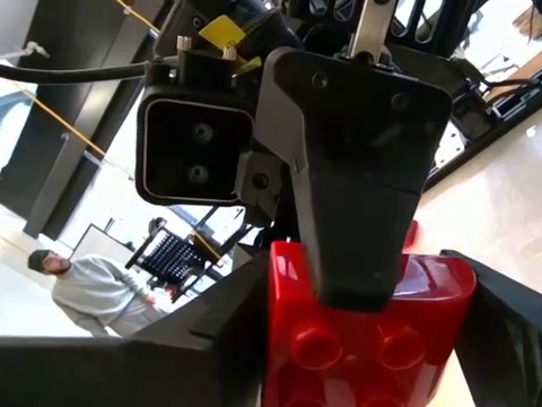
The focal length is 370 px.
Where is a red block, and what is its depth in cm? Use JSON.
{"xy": [358, 360], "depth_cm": 7.4}
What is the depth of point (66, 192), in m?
3.61
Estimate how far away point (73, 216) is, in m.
3.72
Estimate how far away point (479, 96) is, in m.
0.53
